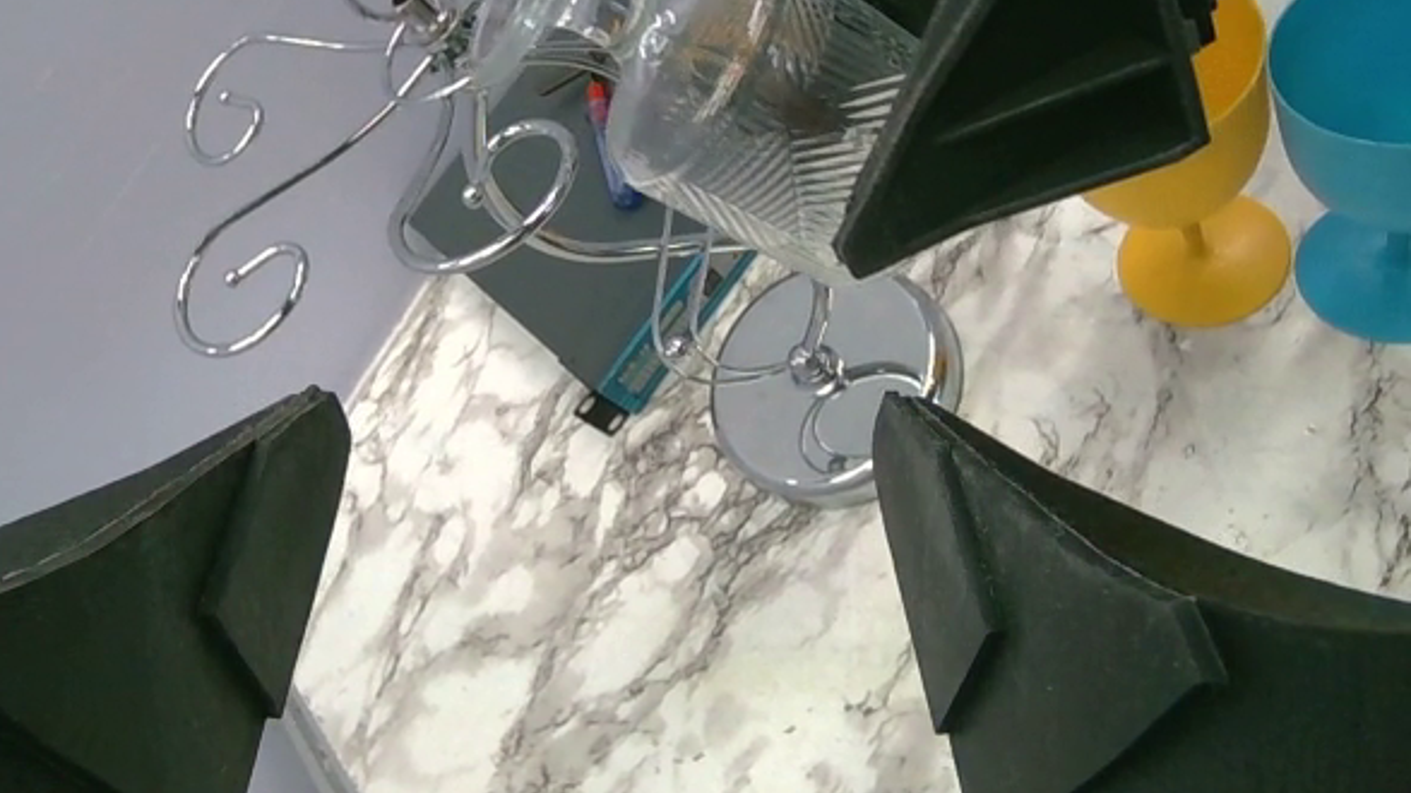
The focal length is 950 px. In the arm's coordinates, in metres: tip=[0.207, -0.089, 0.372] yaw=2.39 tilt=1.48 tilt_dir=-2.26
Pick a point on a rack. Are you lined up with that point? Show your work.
Rack: at (835, 397)
Going straight down, the gripper lands at: (1090, 731)
Error right in the image: about -0.086 m
Error up in the image: about 0.176 m
Image right, in the arm's axes = (cos(yaw), sin(yaw)) = (cos(2.39), sin(2.39)) = (-0.731, 0.683)
Image up, in the arm's axes = (-sin(yaw), cos(yaw)) = (-0.683, -0.731)
Move = error right * image right + error up * image up = -0.086 * (-0.731, 0.683) + 0.176 * (-0.683, -0.731) = (-0.057, -0.187) m
New position = tip + move = (0.207, -0.089) + (-0.057, -0.187) = (0.150, -0.276) m
Length of the move = sqrt((-0.057)^2 + (-0.187)^2) = 0.195 m
Lined up (within 0.02 m)? 0.195 >= 0.02, so no
